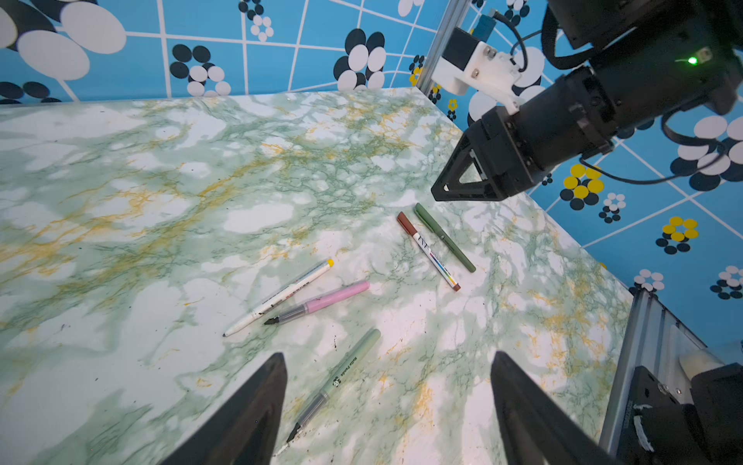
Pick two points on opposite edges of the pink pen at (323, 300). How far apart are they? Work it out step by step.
True size ≈ 12.0 cm
Edge pixels: (266, 324), (368, 283)
Size in the image = sqrt((368 - 266)^2 + (324 - 283)^2) = 110 px
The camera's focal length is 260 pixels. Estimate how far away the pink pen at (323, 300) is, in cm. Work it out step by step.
Distance from the camera = focal length * true size / size in the image = 260 * 12.0 / 110 = 28.4 cm
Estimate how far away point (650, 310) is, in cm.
51.0
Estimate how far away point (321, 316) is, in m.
0.29
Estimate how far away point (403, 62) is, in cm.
71.7
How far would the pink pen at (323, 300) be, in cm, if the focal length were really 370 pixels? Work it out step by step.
Distance from the camera = focal length * true size / size in the image = 370 * 12.0 / 110 = 40.4 cm
